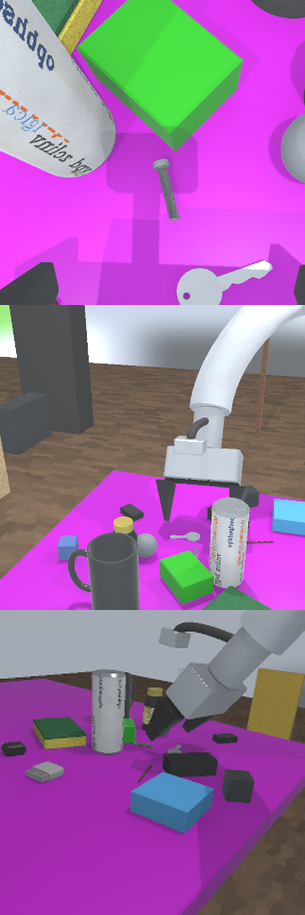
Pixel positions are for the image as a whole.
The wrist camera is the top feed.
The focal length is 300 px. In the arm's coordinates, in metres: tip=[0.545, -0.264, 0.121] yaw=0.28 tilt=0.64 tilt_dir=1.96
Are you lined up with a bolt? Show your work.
Bolt: at (167, 187)
Where the gripper would land if lowered vertically: (183, 270)
Gap right in the picture: about -0.010 m
Gap up in the picture: about 0.045 m
Picture right, in the arm's axes = (cos(yaw), sin(yaw)) = (cos(0.28), sin(0.28)) = (0.961, 0.276)
Picture up, in the arm's axes = (-sin(yaw), cos(yaw)) = (-0.276, 0.961)
Move = gap right * picture right + gap up * picture up = -0.010 * (0.961, 0.276) + 0.045 * (-0.276, 0.961) = (-0.022, 0.040) m
Target = tip + move = (0.545, -0.264) + (-0.022, 0.040) = (0.523, -0.224) m
Distance to move = sqrt((-0.022)^2 + 0.040^2) = 0.046 m
Lined up (within 0.02 m)? 0.046 >= 0.02, so no
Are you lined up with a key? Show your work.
Key: at (213, 285)
Where the gripper would land if lowered vertically: (183, 270)
Gap right in the picture: about 0.016 m
Gap up in the picture: about -0.008 m
Picture right, in the arm's axes = (cos(yaw), sin(yaw)) = (cos(0.28), sin(0.28)) = (0.961, 0.276)
Picture up, in the arm's axes = (-sin(yaw), cos(yaw)) = (-0.276, 0.961)
Move = gap right * picture right + gap up * picture up = 0.016 * (0.961, 0.276) + (-0.008) * (-0.276, 0.961) = (0.018, -0.003) m
Target = tip + move = (0.545, -0.264) + (0.018, -0.003) = (0.563, -0.267) m
Distance to move = sqrt(0.018^2 + (-0.003)^2) = 0.018 m
Lined up (within 0.02 m)? 0.018 < 0.02, so yes
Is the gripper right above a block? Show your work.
Block: at (162, 64)
Where the gripper would land if lowered vertically: (183, 270)
Gap right in the picture: about -0.010 m
Gap up in the picture: about 0.105 m
Picture right, in the arm's axes = (cos(yaw), sin(yaw)) = (cos(0.28), sin(0.28)) = (0.961, 0.276)
Picture up, in the arm's axes = (-sin(yaw), cos(yaw)) = (-0.276, 0.961)
Move = gap right * picture right + gap up * picture up = -0.010 * (0.961, 0.276) + 0.105 * (-0.276, 0.961) = (-0.039, 0.098) m
Target = tip + move = (0.545, -0.264) + (-0.039, 0.098) = (0.506, -0.166) m
Distance to move = sqrt((-0.039)^2 + 0.098^2) = 0.105 m
Lined up (within 0.02 m)? 0.105 >= 0.02, so no
